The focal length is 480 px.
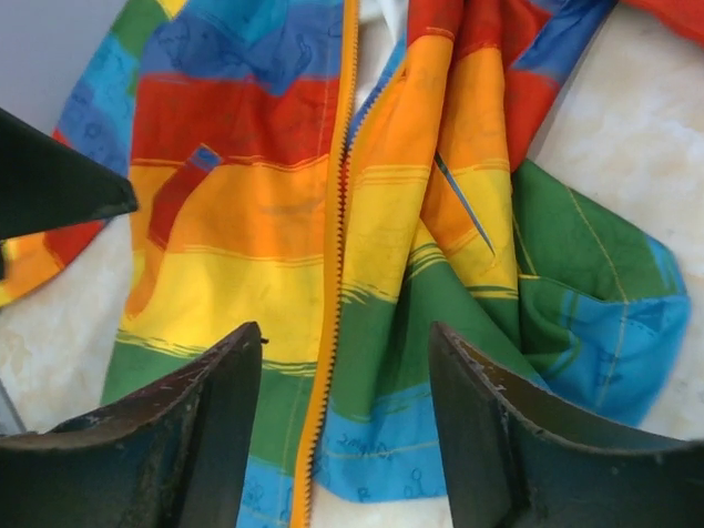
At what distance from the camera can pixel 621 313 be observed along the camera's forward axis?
17.4 cm

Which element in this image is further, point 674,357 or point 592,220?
point 592,220

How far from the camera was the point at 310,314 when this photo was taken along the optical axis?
250 mm

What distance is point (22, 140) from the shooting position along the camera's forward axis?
17.1 cm

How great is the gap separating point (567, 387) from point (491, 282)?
0.05 m

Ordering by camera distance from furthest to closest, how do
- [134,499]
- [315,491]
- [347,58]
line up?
[347,58]
[315,491]
[134,499]

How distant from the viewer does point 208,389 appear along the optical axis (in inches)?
3.65

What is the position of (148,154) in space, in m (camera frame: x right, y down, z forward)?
(-0.131, -0.070, 0.308)

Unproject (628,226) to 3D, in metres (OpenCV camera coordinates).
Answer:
(0.107, -0.014, 0.184)

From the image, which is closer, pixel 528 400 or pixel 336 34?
pixel 528 400

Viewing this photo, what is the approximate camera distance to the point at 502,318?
0.624ft

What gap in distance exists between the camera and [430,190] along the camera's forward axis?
0.22 metres

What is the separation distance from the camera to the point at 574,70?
222 mm

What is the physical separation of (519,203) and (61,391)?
35.9 centimetres

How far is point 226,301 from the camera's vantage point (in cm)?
27.3

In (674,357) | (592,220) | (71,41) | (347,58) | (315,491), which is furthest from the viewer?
(71,41)

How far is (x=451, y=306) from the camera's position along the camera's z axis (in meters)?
0.19

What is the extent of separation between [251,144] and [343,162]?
2.56 inches

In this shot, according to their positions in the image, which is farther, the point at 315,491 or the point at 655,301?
the point at 315,491

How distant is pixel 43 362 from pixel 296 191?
28.3 cm

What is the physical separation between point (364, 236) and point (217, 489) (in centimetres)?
14.1

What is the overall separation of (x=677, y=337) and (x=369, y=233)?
0.13 metres

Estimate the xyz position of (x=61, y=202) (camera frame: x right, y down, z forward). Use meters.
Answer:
(-0.108, -0.023, 0.179)
